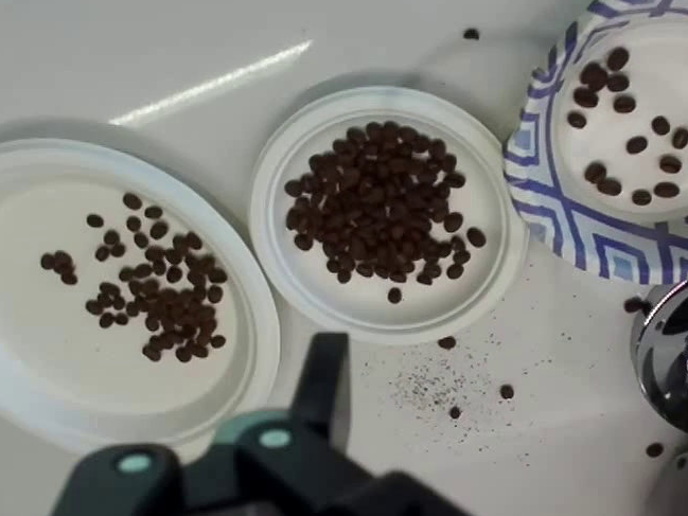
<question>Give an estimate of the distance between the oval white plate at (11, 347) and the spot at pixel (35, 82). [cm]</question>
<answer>18 centimetres.</answer>
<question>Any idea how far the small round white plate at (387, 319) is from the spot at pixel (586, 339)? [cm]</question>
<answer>12 centimetres.</answer>
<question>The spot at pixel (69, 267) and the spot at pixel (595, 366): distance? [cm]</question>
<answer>32 centimetres.</answer>
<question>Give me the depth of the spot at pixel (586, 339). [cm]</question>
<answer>44 centimetres.</answer>
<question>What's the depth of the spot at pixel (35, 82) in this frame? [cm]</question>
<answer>43 centimetres.</answer>
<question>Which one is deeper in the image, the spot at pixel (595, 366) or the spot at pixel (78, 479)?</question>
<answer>The spot at pixel (595, 366).</answer>
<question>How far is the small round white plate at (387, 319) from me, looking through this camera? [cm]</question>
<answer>45 centimetres.</answer>
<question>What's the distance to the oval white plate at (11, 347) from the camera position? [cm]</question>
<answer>51 centimetres.</answer>
